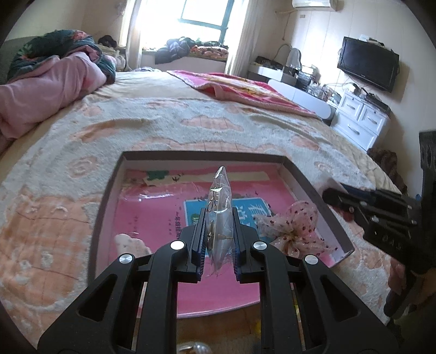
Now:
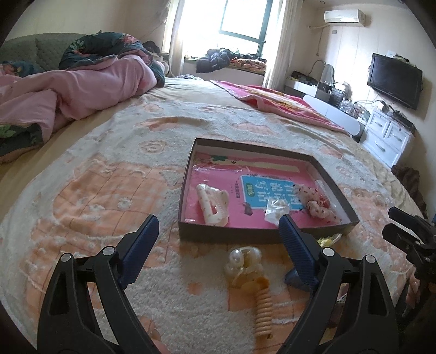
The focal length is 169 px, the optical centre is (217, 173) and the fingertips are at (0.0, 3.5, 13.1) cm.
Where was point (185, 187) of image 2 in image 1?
[101, 232]
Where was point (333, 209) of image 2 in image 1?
[320, 236]
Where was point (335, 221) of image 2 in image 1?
[324, 255]
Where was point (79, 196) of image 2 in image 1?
[13, 246]
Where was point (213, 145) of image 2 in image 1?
[148, 157]
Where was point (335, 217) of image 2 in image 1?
[324, 249]
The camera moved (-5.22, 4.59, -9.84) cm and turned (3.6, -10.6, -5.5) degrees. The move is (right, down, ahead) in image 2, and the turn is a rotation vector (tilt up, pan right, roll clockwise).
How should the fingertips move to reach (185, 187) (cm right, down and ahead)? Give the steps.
In image 1: (101, 232)
Lens distortion: too large to triangulate
Depth ≈ 24.4 cm
Right of the camera = (x - centre x) · depth / focal length = (185 - 217) · 24.4 / 169 = -4.6 cm
Down from the camera = (y - centre y) · depth / focal length = (187 - 173) · 24.4 / 169 = 2.0 cm
Offset = (right, down, depth) - fingertips = (-4.6, 2.0, 24.4) - (0.0, 3.5, 13.1) = (-4.6, -1.5, 11.3) cm
Between the fingers? no
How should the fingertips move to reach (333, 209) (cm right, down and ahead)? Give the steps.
In image 1: (320, 236)
Lens distortion: too large to triangulate
Depth ≈ 25.0 cm
Right of the camera ≈ 21.2 cm
Down from the camera ≈ 6.5 cm
Offset = (right, down, depth) - fingertips = (21.2, 6.5, 25.0) - (0.0, 3.5, 13.1) = (21.2, 3.0, 11.9) cm
Between the fingers? no
